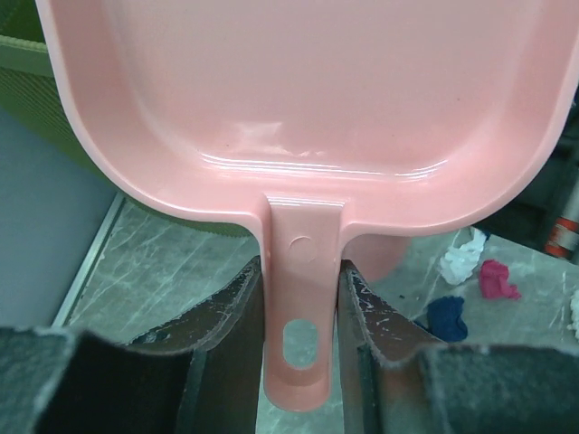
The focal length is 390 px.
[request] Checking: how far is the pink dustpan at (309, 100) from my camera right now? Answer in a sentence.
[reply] I'd estimate 12.9 cm.
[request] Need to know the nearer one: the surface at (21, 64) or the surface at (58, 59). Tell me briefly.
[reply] The surface at (58, 59), by the look of it.
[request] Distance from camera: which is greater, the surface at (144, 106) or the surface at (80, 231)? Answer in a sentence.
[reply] My answer is the surface at (80, 231).
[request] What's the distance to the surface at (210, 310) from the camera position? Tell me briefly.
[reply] 9.4 cm.
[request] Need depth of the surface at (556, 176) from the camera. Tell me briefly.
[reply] About 20.7 cm from the camera.
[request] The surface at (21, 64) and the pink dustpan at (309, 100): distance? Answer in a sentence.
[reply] They're about 14.0 cm apart.
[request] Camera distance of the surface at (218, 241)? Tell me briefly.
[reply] Roughly 44.7 cm from the viewpoint.
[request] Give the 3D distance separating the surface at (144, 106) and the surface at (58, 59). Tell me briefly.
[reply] approx 3.0 cm
